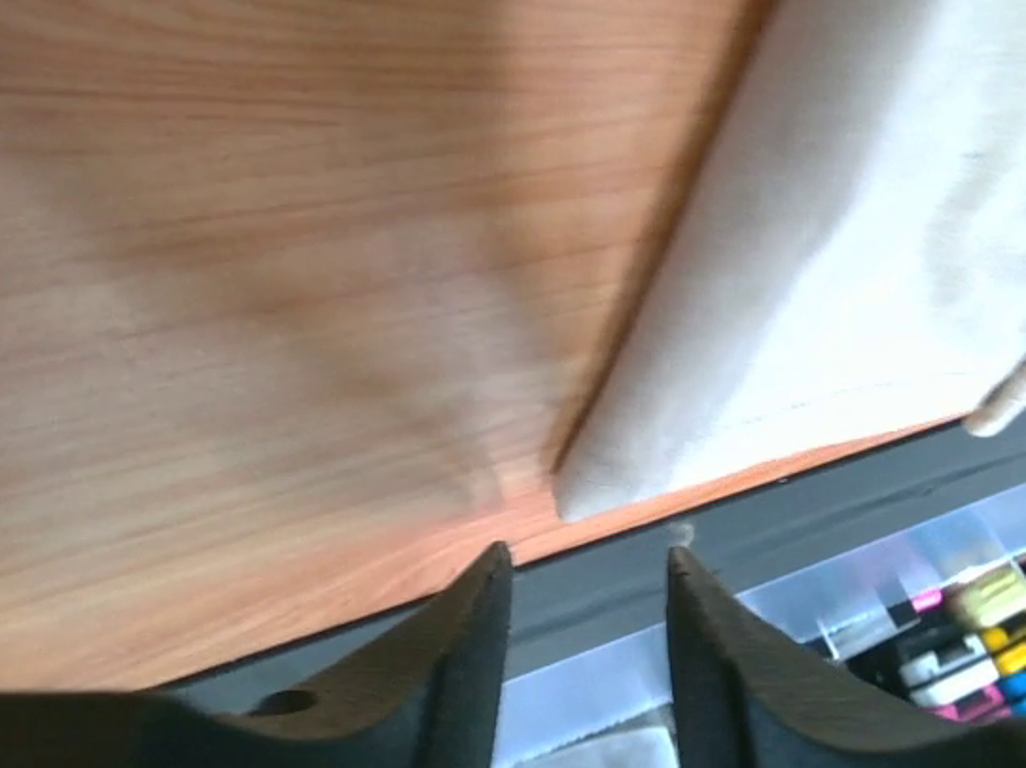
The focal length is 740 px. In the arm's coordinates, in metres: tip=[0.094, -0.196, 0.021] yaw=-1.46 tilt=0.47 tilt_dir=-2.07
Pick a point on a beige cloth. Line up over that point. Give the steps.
Beige cloth: at (939, 178)
Going straight down, the gripper lands at: (560, 500)
Gap right in the picture ≈ 0.054 m
Gap up in the picture ≈ 0.071 m
Picture right, in the arm's axes = (cos(yaw), sin(yaw)) = (cos(-1.46), sin(-1.46)) = (0.111, -0.994)
Picture up, in the arm's axes = (-sin(yaw), cos(yaw)) = (0.994, 0.111)
Move = gap right * picture right + gap up * picture up = 0.054 * (0.111, -0.994) + 0.071 * (0.994, 0.111) = (0.077, -0.046) m
Target = tip + move = (0.094, -0.196) + (0.077, -0.046) = (0.171, -0.242) m
Length of the move = sqrt(0.077^2 + (-0.046)^2) = 0.090 m
Lined up before moving (within 0.02 m)? 0.090 >= 0.02, so no
